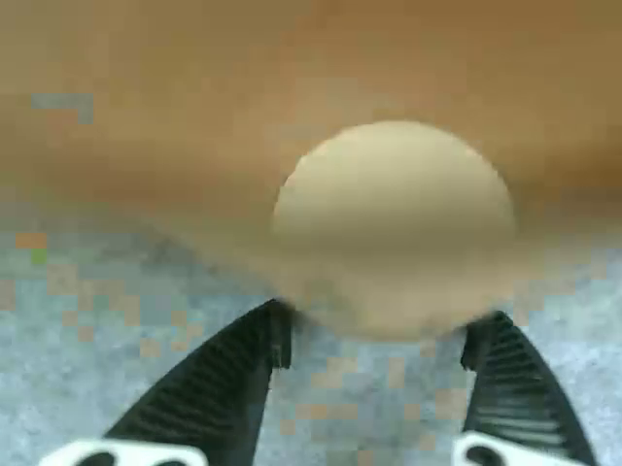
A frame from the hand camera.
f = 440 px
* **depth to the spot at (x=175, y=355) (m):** 0.15
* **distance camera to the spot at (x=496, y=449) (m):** 0.07
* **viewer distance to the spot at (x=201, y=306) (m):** 0.15
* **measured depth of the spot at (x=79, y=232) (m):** 0.14
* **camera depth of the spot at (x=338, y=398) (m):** 0.15
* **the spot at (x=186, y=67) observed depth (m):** 0.13
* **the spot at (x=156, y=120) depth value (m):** 0.13
